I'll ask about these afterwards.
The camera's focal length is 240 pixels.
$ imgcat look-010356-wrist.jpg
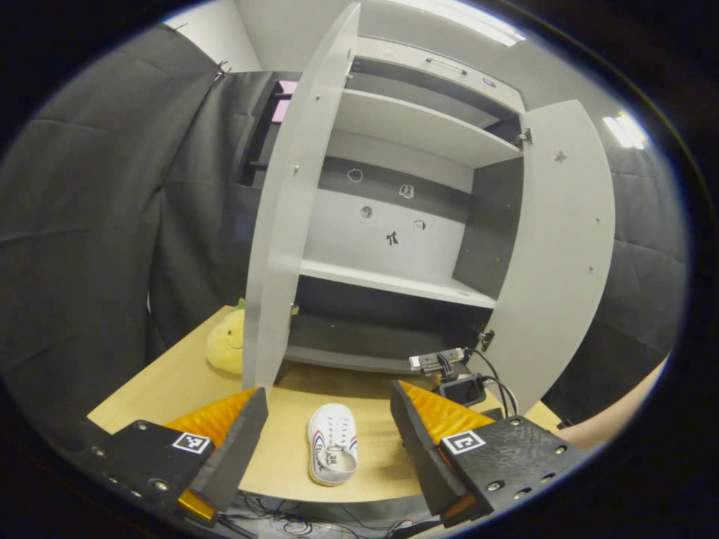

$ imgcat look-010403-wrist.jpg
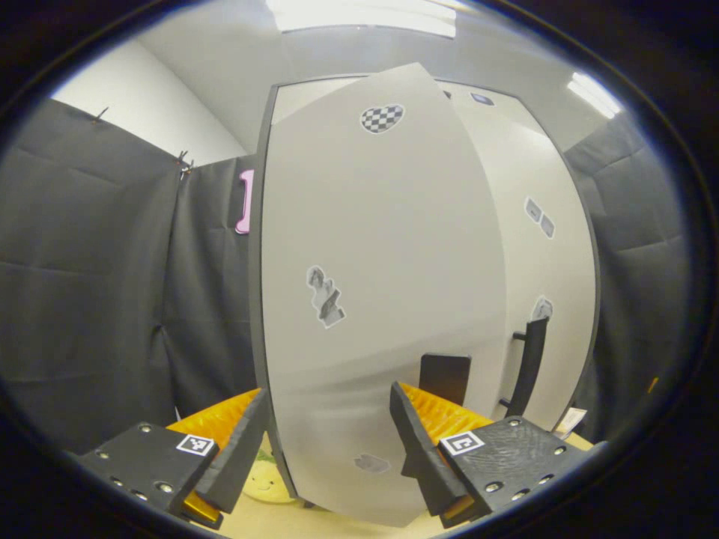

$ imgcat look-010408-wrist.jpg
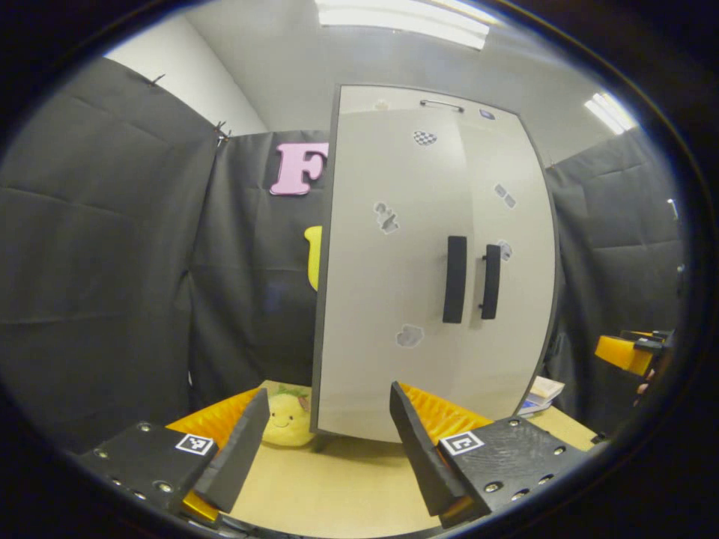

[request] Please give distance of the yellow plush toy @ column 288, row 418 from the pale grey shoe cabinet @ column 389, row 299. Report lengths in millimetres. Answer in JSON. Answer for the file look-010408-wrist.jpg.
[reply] {"answer_mm": 483}
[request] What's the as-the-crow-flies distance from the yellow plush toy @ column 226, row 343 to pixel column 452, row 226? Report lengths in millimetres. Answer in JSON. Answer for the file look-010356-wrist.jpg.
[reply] {"answer_mm": 742}
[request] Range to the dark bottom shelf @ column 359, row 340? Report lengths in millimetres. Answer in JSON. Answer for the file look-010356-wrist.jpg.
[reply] {"answer_mm": 583}
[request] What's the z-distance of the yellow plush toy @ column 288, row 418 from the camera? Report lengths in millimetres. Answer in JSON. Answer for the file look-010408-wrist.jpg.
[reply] {"answer_mm": 517}
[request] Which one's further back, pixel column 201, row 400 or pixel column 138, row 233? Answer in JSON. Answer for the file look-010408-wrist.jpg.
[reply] {"answer": "pixel column 201, row 400"}
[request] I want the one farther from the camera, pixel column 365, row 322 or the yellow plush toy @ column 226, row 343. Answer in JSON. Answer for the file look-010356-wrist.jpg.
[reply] {"answer": "pixel column 365, row 322"}
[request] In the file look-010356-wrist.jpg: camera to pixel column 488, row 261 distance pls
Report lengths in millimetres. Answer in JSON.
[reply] {"answer_mm": 575}
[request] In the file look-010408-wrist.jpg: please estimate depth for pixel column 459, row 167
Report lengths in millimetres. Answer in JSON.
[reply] {"answer_mm": 402}
